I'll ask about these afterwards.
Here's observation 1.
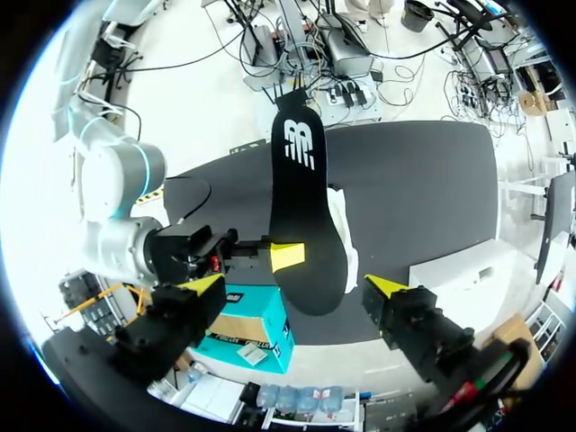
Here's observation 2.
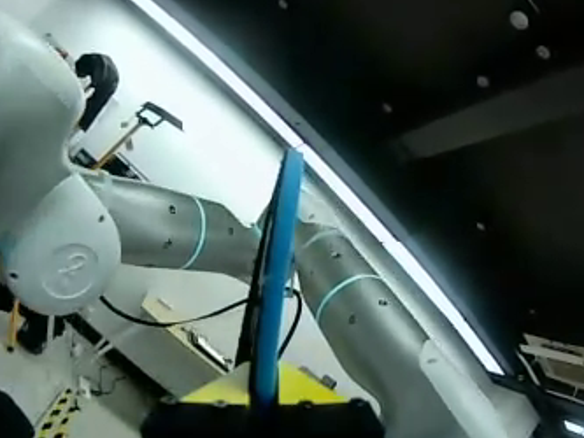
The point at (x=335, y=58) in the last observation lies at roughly 298.7 centimetres from the camera.
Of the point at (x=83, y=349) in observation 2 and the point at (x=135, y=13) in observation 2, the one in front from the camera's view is the point at (x=83, y=349) in observation 2.
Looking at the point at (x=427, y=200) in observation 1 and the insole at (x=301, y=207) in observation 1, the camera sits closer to the insole at (x=301, y=207) in observation 1.
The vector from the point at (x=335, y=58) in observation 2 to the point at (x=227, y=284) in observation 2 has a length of 216.7 centimetres.
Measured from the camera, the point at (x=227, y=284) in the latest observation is 307.4 centimetres away.
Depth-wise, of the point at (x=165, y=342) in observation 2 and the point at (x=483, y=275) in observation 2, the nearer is the point at (x=165, y=342) in observation 2.
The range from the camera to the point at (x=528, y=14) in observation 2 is 155.9 centimetres.
